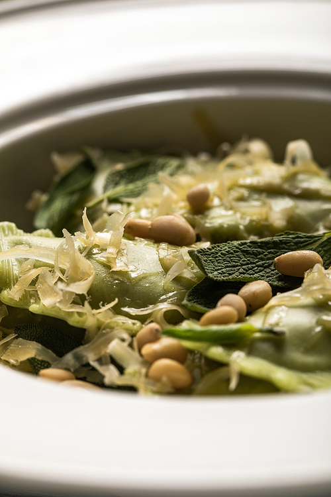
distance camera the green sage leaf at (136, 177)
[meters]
roughly 0.243 meters
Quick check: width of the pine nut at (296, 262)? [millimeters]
roughly 6 millimeters
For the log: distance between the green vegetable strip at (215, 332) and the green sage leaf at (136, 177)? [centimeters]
roughly 9.5 centimeters
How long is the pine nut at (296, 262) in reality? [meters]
roughly 0.012 meters
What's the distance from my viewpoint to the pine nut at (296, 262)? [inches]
roughly 7.2 inches
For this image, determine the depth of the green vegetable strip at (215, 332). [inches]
roughly 6.3 inches
